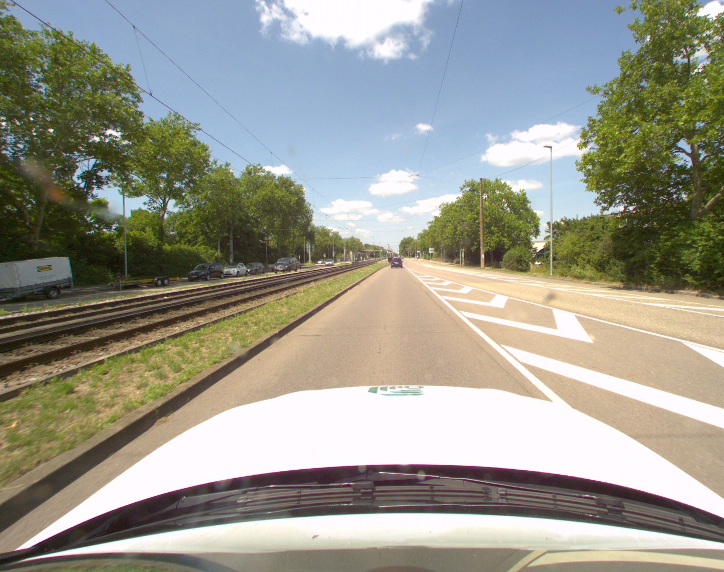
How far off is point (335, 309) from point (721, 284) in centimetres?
1581

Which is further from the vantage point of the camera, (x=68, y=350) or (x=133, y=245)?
(x=133, y=245)

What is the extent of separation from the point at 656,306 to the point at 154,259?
122ft

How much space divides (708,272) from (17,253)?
36145 mm

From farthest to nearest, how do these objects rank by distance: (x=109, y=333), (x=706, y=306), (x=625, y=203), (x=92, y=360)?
(x=625, y=203), (x=706, y=306), (x=109, y=333), (x=92, y=360)

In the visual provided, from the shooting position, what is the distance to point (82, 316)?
10193 millimetres

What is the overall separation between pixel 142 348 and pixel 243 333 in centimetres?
164

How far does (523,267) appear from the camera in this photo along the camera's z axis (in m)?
34.8

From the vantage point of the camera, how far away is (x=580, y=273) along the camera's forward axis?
68.5 feet

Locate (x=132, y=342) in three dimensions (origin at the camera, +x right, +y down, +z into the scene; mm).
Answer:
(-4193, 992, 6873)

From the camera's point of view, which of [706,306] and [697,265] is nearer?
[706,306]

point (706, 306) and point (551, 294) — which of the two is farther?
point (551, 294)

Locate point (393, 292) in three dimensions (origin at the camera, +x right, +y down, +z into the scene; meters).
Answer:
(1.47, 0.25, 15.47)

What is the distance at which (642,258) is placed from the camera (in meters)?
16.3

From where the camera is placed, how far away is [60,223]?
79.8 ft

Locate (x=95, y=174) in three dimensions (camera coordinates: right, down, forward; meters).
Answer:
(-20.54, -8.68, 28.00)

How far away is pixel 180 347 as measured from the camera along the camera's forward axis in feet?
19.6

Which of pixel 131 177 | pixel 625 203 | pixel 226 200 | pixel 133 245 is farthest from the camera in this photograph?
pixel 226 200

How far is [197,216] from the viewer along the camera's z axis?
5065 centimetres

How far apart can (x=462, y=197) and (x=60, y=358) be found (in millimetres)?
58516

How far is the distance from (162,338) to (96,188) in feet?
96.7

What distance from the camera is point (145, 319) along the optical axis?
9.93 meters

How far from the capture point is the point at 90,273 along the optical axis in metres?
27.4
